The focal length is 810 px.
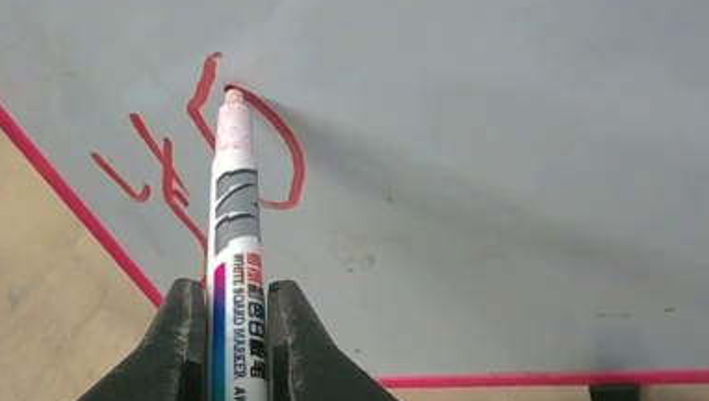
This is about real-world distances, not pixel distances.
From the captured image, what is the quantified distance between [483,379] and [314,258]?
76 mm

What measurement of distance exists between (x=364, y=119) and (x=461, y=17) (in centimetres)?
3.7

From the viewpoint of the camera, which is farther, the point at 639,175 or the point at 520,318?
the point at 520,318

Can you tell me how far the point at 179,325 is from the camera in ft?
0.404

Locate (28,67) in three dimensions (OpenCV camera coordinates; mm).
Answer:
(-87, -36, 206)

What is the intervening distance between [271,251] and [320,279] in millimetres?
18

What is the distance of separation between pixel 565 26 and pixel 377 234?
0.270 feet

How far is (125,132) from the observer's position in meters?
0.218

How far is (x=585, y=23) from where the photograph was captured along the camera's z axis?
0.169m

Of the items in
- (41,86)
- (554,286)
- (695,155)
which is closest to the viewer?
(695,155)

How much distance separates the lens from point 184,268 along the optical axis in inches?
10.18

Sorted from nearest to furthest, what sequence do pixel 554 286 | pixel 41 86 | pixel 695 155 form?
1. pixel 695 155
2. pixel 41 86
3. pixel 554 286

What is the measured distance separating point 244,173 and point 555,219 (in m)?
0.089

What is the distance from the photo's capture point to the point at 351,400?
4.01 inches

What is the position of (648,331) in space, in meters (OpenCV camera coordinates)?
(0.082, 0.037, 0.238)

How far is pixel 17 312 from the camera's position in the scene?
1.311ft

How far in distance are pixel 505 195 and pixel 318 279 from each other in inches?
2.70

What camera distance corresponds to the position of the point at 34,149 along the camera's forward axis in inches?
9.06

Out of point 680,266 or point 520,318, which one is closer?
point 680,266

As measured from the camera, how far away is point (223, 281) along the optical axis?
0.135m

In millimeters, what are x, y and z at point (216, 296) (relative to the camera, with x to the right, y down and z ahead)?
(-23, 16, 132)

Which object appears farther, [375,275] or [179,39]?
[375,275]

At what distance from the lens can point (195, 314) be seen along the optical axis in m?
0.130
